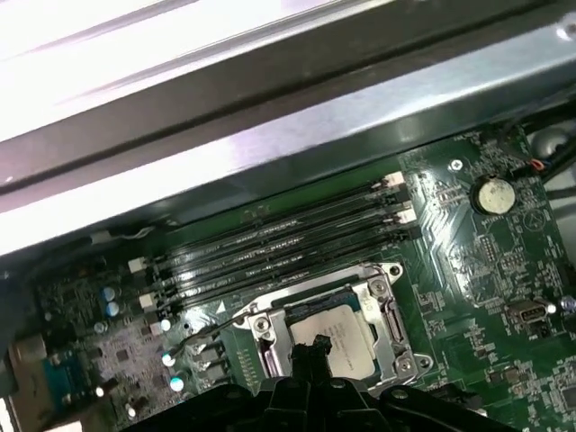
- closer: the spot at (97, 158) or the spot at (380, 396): spot at (97, 158)
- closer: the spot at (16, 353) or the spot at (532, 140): spot at (16, 353)
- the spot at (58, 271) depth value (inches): 9
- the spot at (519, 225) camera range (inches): 8
